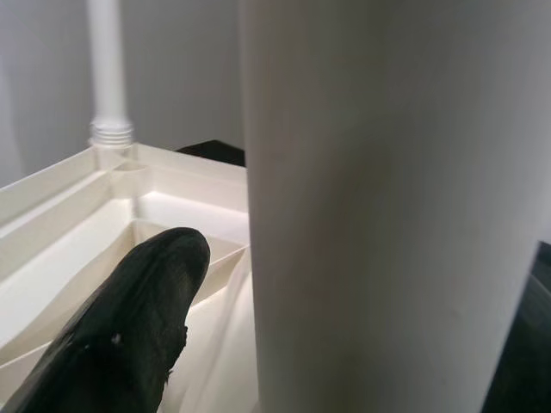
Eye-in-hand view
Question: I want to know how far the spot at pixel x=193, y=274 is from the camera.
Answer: ~0.086 metres

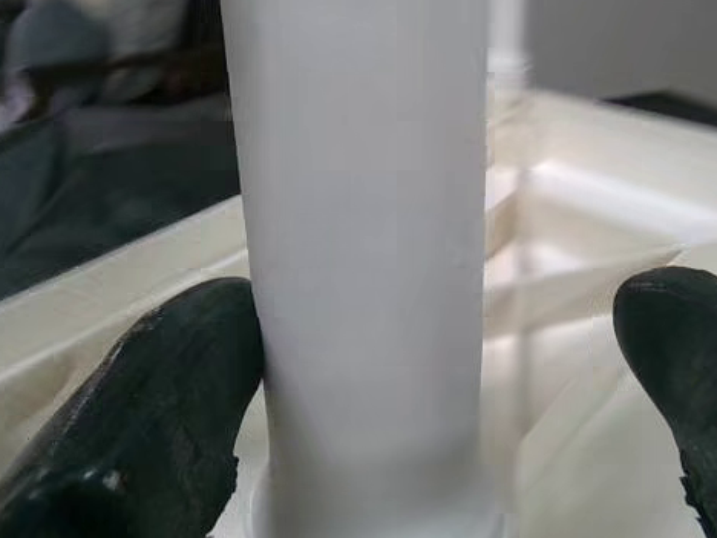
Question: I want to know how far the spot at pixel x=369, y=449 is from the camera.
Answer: ~0.088 metres

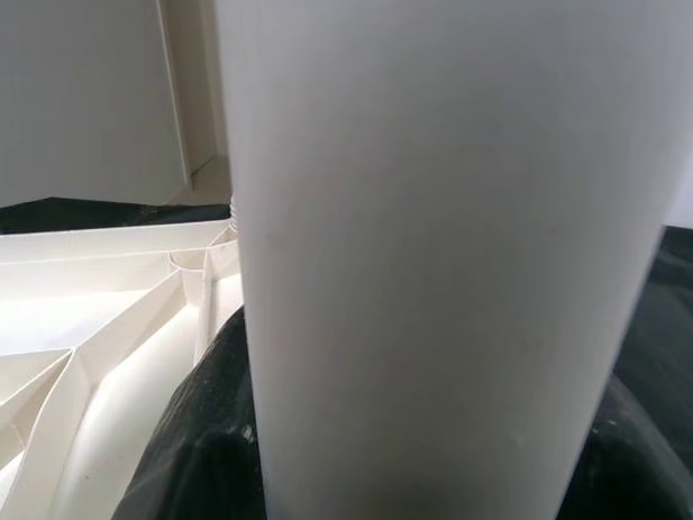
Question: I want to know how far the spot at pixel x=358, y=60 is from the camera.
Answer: ~0.045 metres

